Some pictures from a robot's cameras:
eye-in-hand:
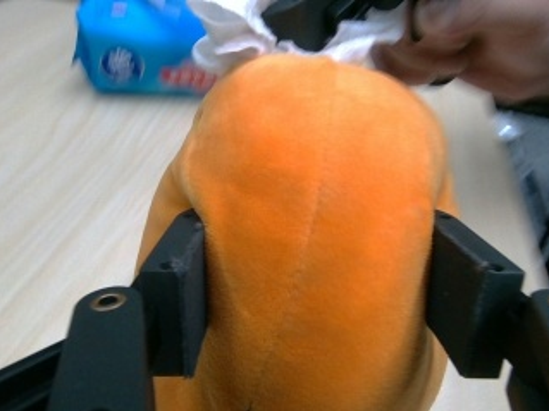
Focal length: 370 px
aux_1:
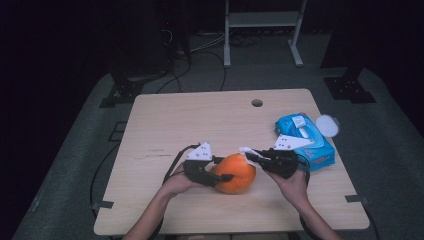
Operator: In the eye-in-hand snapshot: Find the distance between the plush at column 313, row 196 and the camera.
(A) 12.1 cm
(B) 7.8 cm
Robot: B
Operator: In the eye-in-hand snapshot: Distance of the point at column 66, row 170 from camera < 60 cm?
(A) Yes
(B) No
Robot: A
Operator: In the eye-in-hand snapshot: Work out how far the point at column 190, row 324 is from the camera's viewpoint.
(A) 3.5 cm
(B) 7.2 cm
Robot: B
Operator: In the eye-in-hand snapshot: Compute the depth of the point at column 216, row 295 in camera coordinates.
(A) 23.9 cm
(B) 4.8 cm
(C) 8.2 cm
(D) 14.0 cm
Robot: C
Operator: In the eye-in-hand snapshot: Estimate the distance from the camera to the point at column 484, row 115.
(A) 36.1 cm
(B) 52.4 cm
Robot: A
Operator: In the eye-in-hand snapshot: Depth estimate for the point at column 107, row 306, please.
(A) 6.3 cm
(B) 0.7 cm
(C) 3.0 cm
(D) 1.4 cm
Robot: A
